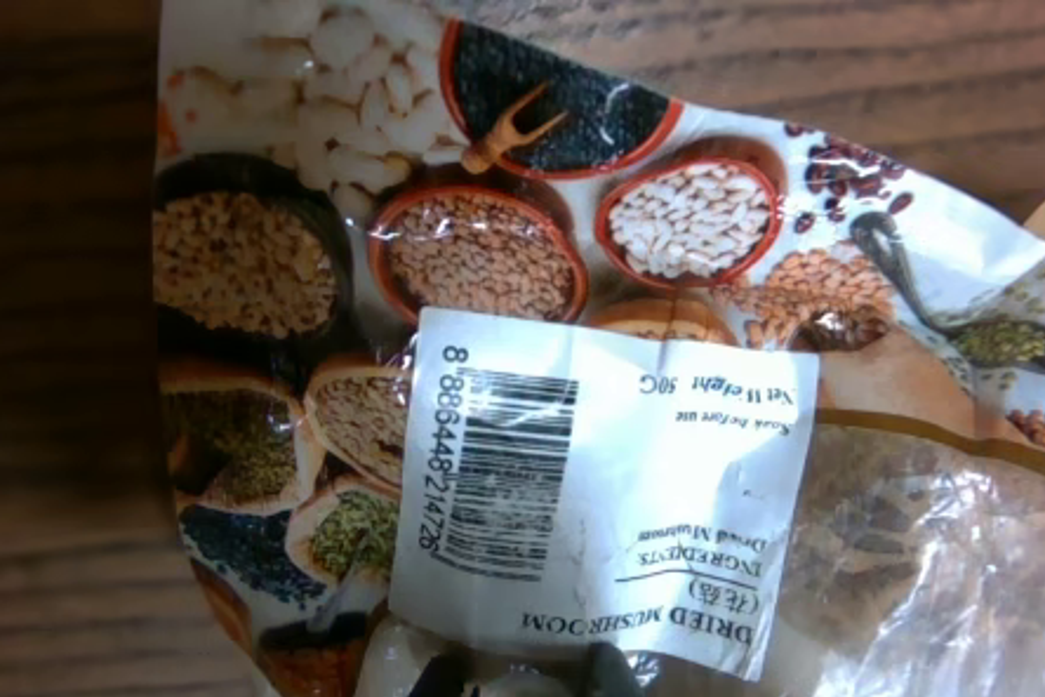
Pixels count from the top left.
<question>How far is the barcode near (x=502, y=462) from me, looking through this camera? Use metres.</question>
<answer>0.080 metres</answer>
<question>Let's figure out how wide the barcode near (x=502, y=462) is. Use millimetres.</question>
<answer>11 millimetres</answer>
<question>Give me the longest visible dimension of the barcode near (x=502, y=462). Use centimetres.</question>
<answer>2.2 centimetres</answer>
